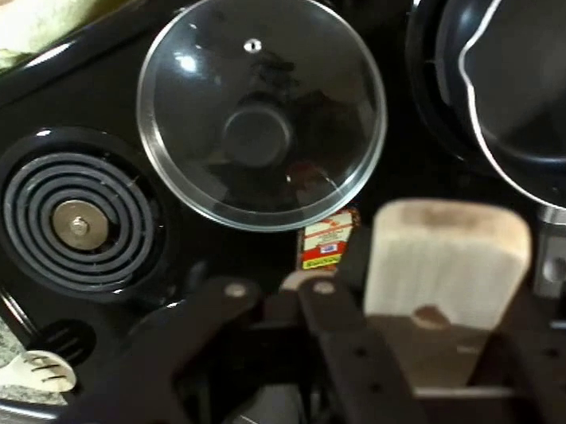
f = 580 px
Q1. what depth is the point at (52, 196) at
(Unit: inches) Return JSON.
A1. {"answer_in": 21.6}

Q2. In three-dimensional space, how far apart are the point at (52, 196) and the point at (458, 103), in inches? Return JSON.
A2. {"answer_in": 14.6}

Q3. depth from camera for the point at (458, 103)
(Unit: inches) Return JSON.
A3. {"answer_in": 17.3}

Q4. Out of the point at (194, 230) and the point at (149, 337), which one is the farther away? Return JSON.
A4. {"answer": "point at (194, 230)"}

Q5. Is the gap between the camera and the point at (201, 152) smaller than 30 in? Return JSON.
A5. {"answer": true}

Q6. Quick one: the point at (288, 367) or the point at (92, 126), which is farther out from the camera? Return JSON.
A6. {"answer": "point at (92, 126)"}

